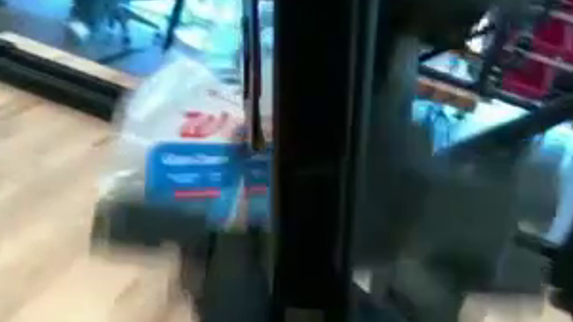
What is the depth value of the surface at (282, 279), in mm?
80 millimetres

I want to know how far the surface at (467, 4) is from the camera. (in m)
0.195 metres

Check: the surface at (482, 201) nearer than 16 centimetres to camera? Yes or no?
no

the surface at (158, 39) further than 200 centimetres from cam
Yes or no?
yes

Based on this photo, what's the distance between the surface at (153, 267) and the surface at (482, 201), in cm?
31.0 centimetres

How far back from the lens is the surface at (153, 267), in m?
0.462 metres

